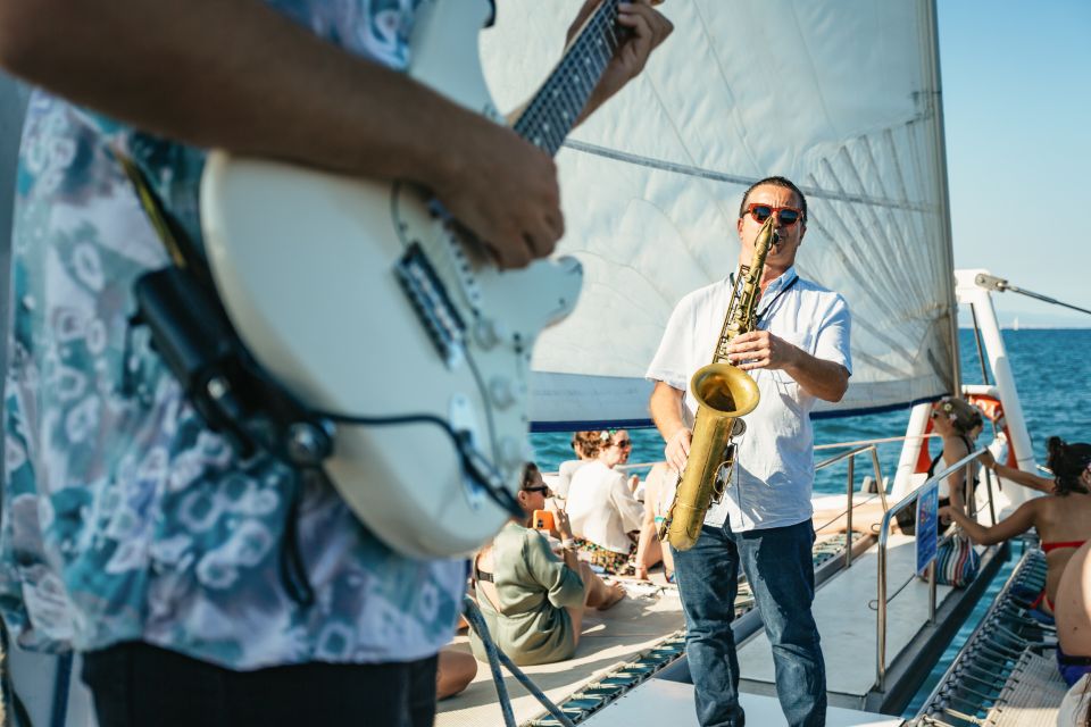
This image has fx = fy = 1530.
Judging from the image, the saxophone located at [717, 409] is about 0.84 m long.
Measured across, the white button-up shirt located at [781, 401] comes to 0.60 m.
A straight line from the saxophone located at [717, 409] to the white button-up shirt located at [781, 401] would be 0.16 m long.
